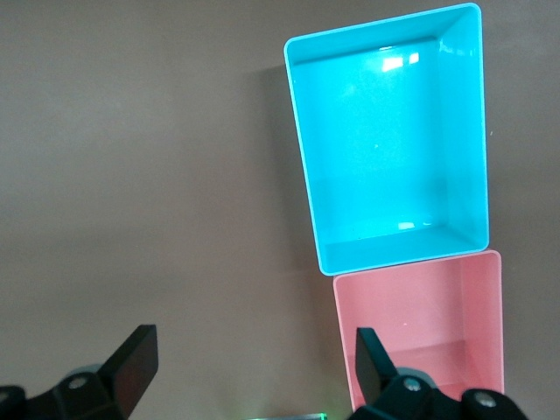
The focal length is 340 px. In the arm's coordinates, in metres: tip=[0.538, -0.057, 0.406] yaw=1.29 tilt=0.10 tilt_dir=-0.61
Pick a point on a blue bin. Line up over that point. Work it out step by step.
Blue bin: at (385, 131)
Going straight down, the gripper lands at: (281, 195)
Gap right in the image ≈ 0.164 m
Gap up in the image ≈ 0.102 m
Image right, in the arm's axes = (cos(yaw), sin(yaw)) = (cos(1.29), sin(1.29)) = (0.277, 0.961)
Image up, in the arm's axes = (-sin(yaw), cos(yaw)) = (-0.961, 0.277)
Move = gap right × image right + gap up × image up = 0.164 × (0.277, 0.961) + 0.102 × (-0.961, 0.277) = (-0.053, 0.186) m
New position = tip + move = (0.538, -0.057) + (-0.053, 0.186) = (0.485, 0.129) m
Length of the move = √((-0.053)² + 0.186²) = 0.193 m
Lined up before moving (within 0.02 m)? 0.193 ≥ 0.02, so no
